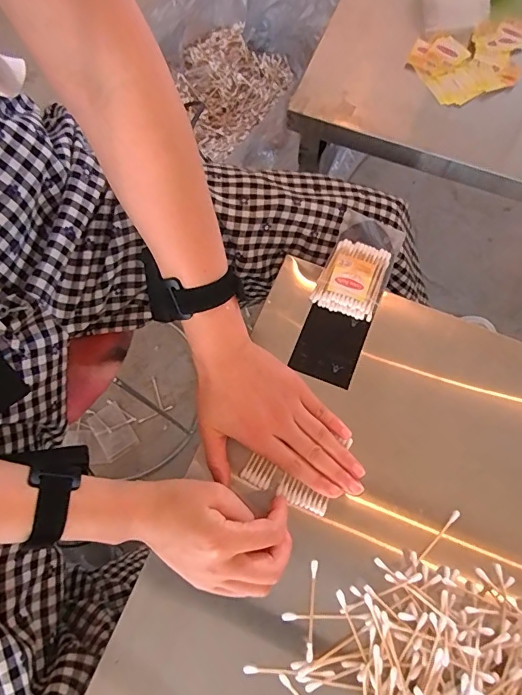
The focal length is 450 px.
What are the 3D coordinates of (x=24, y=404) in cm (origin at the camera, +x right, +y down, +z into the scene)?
(-20.7, 5.0, 39.2)

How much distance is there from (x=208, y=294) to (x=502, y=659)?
362mm

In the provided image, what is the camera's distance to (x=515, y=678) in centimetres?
32.8

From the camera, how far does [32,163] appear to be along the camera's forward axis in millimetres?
358

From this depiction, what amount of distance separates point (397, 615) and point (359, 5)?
2.312 ft

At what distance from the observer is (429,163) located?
54.0cm

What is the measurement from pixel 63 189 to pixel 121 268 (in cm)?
8.5

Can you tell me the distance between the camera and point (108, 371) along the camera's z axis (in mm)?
480

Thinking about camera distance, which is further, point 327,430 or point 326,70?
point 326,70

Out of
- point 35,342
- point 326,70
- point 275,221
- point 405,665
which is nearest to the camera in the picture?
point 405,665

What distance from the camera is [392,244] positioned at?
474 mm

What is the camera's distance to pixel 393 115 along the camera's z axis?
1.743 feet

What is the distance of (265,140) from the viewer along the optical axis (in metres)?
0.914

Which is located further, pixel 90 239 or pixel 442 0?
pixel 442 0

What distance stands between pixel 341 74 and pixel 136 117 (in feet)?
1.264

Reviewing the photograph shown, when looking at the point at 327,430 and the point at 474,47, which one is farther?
the point at 474,47

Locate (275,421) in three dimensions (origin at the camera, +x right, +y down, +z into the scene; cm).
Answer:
(1.2, 6.4, 38.7)

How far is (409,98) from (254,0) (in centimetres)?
60.8

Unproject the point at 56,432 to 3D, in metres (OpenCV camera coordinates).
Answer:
(-0.207, 0.086, 0.454)

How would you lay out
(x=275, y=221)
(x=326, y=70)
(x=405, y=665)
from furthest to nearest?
(x=326, y=70), (x=275, y=221), (x=405, y=665)

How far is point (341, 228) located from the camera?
0.497 m

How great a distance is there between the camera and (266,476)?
0.397 metres

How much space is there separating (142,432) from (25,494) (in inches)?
23.53
